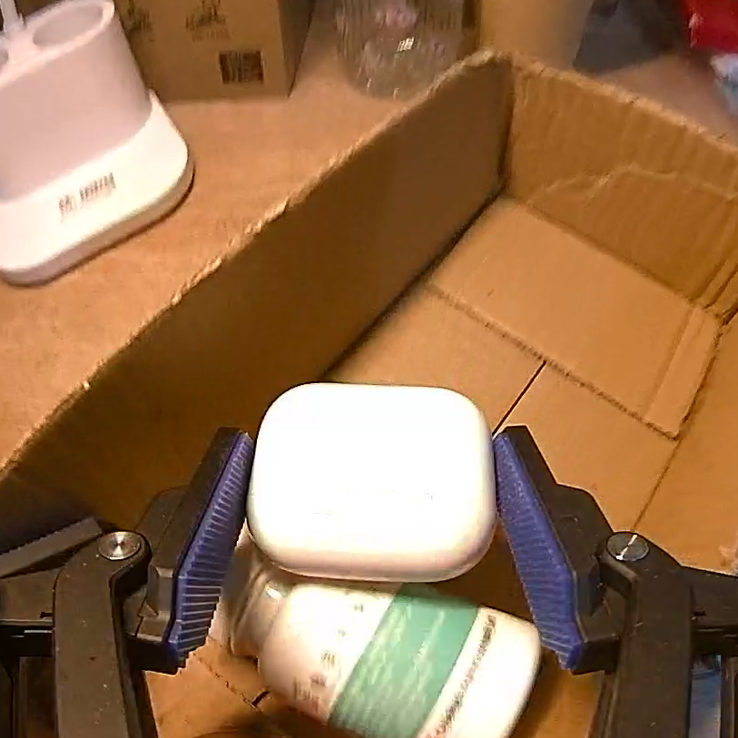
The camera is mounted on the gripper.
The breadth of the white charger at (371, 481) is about 49 millimeters.
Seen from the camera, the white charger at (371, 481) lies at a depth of 106 millimeters.
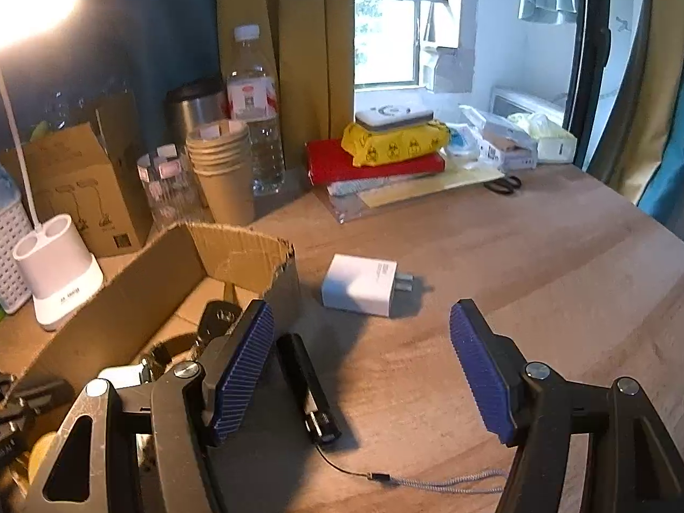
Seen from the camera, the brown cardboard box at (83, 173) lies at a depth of 266 millimeters.
